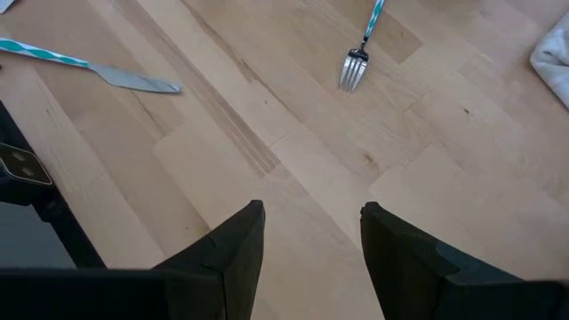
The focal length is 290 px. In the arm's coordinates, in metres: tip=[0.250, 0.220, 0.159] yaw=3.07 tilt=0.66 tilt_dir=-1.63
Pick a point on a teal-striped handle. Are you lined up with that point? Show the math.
Teal-striped handle: at (11, 45)
Where the gripper would land if lowered vertically: (298, 234)
Error right in the picture ≈ -0.318 m
Error up in the picture ≈ 0.201 m
Picture right, in the arm's axes = (cos(yaw), sin(yaw)) = (cos(3.07), sin(3.07)) = (-0.997, 0.072)
Picture up, in the arm's axes = (-sin(yaw), cos(yaw)) = (-0.072, -0.997)
Move = error right × picture right + error up × picture up = -0.318 × (-0.997, 0.072) + 0.201 × (-0.072, -0.997) = (0.303, -0.223) m
Goal = tip + move = (0.250, 0.220) + (0.303, -0.223) = (0.553, -0.003) m
Length of the move = √(0.303² + (-0.223)²) = 0.376 m
Lined up (within 0.02 m)? 0.376 ≥ 0.02, so no
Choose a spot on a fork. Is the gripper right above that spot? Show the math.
Fork: at (356, 59)
Where the gripper would land if lowered vertically: (298, 234)
Error right in the picture ≈ 0.068 m
Error up in the picture ≈ 0.190 m
Picture right, in the arm's axes = (cos(yaw), sin(yaw)) = (cos(3.07), sin(3.07)) = (-0.997, 0.072)
Picture up, in the arm's axes = (-sin(yaw), cos(yaw)) = (-0.072, -0.997)
Move = error right × picture right + error up × picture up = 0.068 × (-0.997, 0.072) + 0.190 × (-0.072, -0.997) = (-0.081, -0.185) m
Goal = tip + move = (0.250, 0.220) + (-0.081, -0.185) = (0.169, 0.035) m
Length of the move = √((-0.081)² + (-0.185)²) = 0.202 m
Lined up (within 0.02 m)? 0.202 ≥ 0.02, so no
